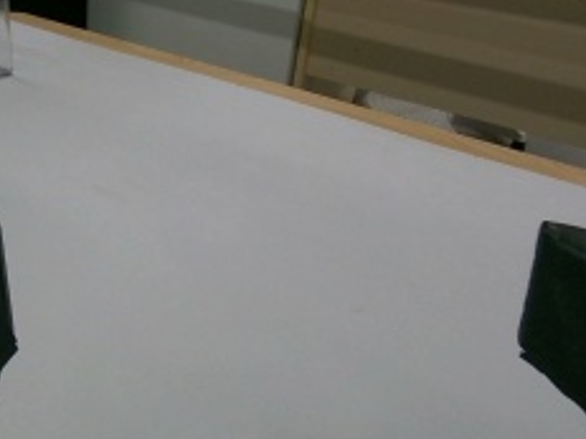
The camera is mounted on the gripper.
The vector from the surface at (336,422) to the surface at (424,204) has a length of 18 cm.
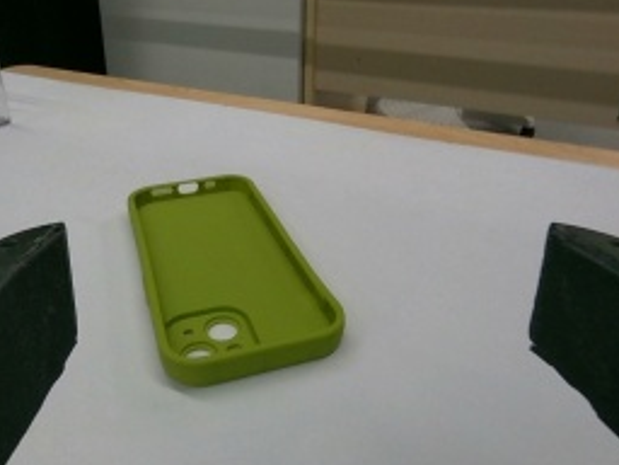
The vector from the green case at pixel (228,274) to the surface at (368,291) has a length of 7 cm.
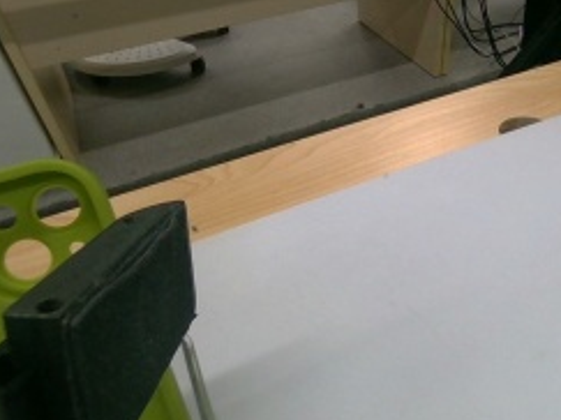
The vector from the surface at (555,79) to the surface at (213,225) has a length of 35 cm.
